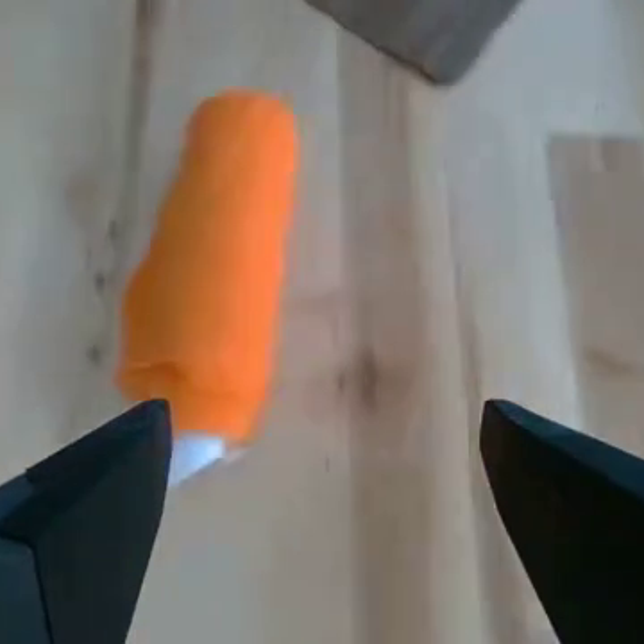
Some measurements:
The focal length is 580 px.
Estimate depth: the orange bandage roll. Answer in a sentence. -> The orange bandage roll appears at a camera distance of 0.176 meters.
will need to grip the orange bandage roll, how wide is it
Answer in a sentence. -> To grasp the orange bandage roll, the gripper must open about 0.049 meters.
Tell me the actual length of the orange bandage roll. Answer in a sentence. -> At its longest, the orange bandage roll measures roughly 0.126 meters.
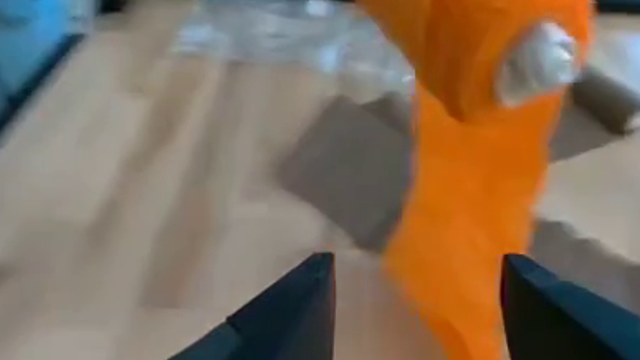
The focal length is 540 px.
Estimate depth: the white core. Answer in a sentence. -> The white core appears at a camera distance of 0.094 meters.
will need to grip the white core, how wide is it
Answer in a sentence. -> To grasp the white core, the gripper must open about 0.015 meters.
